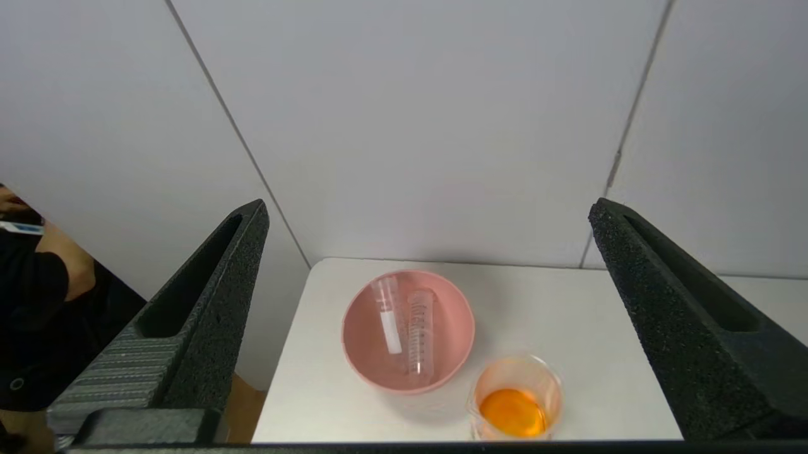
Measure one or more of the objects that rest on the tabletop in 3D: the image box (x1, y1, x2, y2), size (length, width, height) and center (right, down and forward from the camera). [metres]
1. pink bowl: [342, 270, 475, 394], [0.149, 0.128, 0.068], [0.006, 0.132, 0.497] m

